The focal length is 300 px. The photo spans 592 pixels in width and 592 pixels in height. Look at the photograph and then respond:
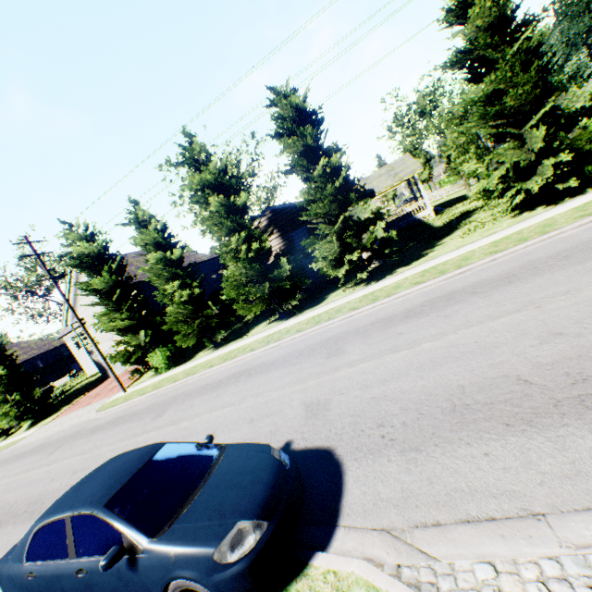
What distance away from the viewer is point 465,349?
6.01 meters

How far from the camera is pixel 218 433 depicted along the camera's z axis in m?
7.93

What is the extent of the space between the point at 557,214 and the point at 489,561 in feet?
41.1

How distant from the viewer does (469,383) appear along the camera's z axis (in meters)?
5.04

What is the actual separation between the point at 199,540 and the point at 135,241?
61.1 feet

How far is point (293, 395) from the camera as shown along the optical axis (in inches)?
309

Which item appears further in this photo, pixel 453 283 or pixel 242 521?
pixel 453 283

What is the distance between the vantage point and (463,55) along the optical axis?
11.9 metres

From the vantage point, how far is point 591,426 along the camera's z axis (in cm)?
340

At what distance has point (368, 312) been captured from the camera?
447 inches

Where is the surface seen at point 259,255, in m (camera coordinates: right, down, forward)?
(-2.10, -2.31, 17.02)

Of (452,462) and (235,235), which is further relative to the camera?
(235,235)

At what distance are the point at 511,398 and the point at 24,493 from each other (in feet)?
53.1

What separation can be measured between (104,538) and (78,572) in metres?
0.57

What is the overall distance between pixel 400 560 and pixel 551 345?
413cm

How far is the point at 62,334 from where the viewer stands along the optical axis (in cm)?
3856

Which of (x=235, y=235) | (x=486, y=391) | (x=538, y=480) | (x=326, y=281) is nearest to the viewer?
(x=538, y=480)

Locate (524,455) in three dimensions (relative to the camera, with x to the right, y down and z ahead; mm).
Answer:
(2683, 1870, 3469)

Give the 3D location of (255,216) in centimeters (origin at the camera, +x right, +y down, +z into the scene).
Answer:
(-244, -481, 1798)

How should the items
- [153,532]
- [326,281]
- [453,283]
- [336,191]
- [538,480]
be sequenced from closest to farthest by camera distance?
1. [538,480]
2. [153,532]
3. [453,283]
4. [336,191]
5. [326,281]

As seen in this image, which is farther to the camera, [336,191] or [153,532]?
[336,191]

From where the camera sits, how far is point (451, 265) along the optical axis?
37.2 ft

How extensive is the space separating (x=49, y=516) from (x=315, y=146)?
1519 cm
